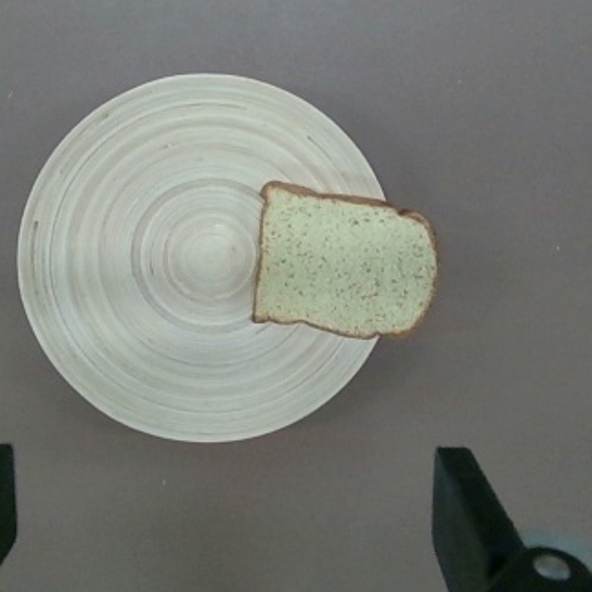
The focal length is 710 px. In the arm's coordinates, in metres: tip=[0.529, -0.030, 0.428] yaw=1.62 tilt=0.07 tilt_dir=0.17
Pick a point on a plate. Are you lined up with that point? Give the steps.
Plate: pixel (139, 234)
Going straight down, the gripper lands at: (255, 188)
Gap right in the picture ≈ -0.095 m
Gap up in the picture ≈ -0.036 m
Picture right, in the arm's axes = (cos(yaw), sin(yaw)) = (cos(1.62), sin(1.62)) = (-0.049, 0.999)
Picture up, in the arm's axes = (-sin(yaw), cos(yaw)) = (-0.999, -0.049)
Move = gap right × picture right + gap up × picture up = -0.095 × (-0.049, 0.999) + (-0.036) × (-0.999, -0.049) = (0.041, -0.093) m
New position = tip + move = (0.529, -0.030) + (0.041, -0.093) = (0.570, -0.123) m
Length of the move = √(0.041² + (-0.093)²) = 0.102 m
Lined up (within 0.02 m)? 0.102 ≥ 0.02, so no
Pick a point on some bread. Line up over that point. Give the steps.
Bread: pixel (346, 262)
Going straight down, the gripper lands at: (255, 188)
Gap right in the picture ≈ 0.069 m
Gap up in the picture ≈ -0.054 m
Picture right, in the arm's axes = (cos(yaw), sin(yaw)) = (cos(1.62), sin(1.62)) = (-0.049, 0.999)
Picture up, in the arm's axes = (-sin(yaw), cos(yaw)) = (-0.999, -0.049)
Move = gap right × picture right + gap up × picture up = 0.069 × (-0.049, 0.999) + (-0.054) × (-0.999, -0.049) = (0.051, 0.072) m
New position = tip + move = (0.529, -0.030) + (0.051, 0.072) = (0.580, 0.042) m
Length of the move = √(0.051² + 0.072²) = 0.088 m
Already lined up (within 0.02 m)? 0.088 ≥ 0.02, so no
